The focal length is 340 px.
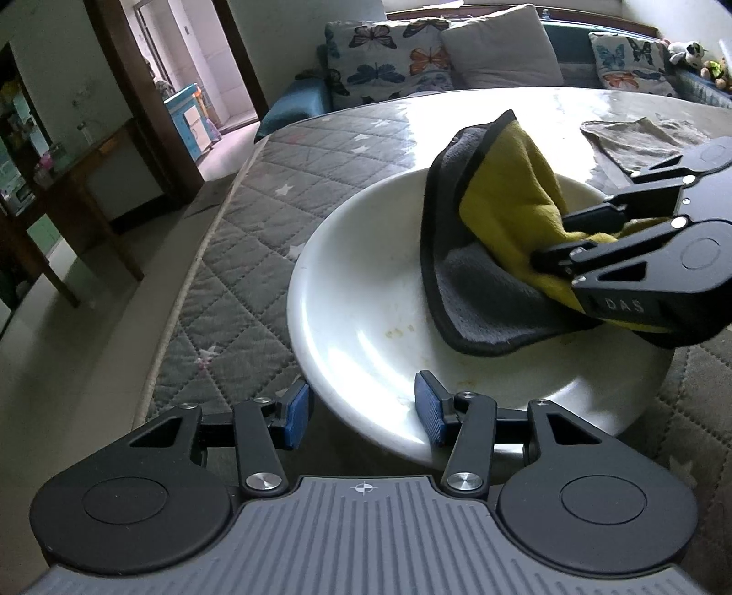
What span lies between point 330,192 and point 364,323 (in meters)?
0.20

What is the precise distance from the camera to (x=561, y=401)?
0.14m

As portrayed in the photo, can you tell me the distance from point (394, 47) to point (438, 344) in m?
1.59

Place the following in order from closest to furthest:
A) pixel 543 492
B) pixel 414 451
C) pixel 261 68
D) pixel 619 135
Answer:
1. pixel 543 492
2. pixel 414 451
3. pixel 619 135
4. pixel 261 68

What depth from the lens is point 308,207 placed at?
332mm

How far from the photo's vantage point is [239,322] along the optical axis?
0.810 feet

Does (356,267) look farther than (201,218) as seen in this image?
No

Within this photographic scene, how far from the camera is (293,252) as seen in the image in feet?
0.94

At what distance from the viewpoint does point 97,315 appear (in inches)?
61.15

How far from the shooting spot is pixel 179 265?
158.4 centimetres

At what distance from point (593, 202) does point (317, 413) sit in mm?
224

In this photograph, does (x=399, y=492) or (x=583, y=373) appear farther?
(x=583, y=373)

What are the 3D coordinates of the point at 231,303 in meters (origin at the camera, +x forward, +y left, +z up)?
(0.264, 0.109, -0.002)

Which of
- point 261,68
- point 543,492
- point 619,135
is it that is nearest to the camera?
point 543,492

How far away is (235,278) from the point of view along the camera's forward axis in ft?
0.93

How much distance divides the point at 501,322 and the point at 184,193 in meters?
2.38

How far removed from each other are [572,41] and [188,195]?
8.435ft

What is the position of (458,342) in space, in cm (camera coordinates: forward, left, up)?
(18.0, -5.1, -2.3)

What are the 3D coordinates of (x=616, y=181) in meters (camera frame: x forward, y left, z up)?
(0.256, -0.250, 0.118)

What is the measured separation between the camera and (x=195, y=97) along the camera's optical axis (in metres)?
2.54

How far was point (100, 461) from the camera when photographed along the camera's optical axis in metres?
0.05

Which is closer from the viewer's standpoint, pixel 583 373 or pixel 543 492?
pixel 543 492

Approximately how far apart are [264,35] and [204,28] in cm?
239.2
